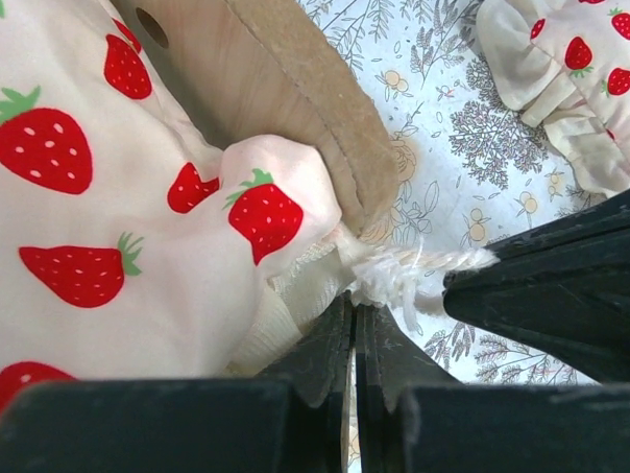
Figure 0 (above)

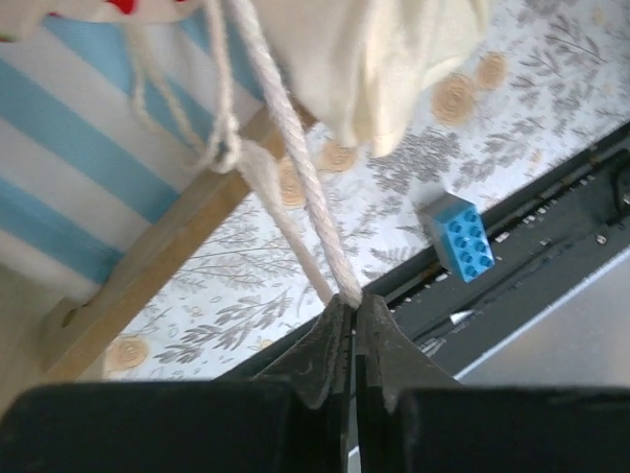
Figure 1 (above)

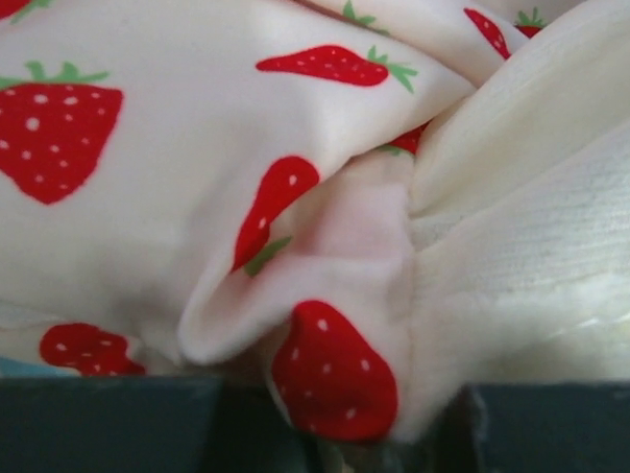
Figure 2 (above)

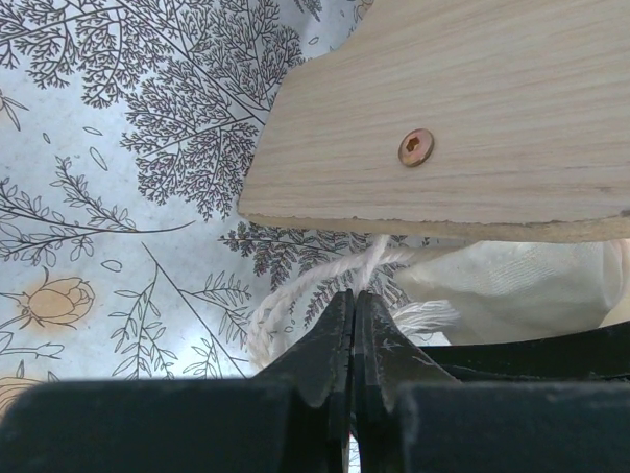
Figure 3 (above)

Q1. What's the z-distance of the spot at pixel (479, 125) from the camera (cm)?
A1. Around 11.1 cm.

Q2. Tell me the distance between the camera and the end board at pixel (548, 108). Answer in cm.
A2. Around 9.7 cm.

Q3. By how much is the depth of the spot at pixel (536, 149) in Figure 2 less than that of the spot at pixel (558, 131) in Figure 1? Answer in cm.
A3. 33.3 cm.

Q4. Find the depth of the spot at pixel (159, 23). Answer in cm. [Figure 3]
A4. Around 18.2 cm.

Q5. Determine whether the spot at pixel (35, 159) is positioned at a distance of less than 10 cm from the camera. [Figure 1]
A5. Nope.

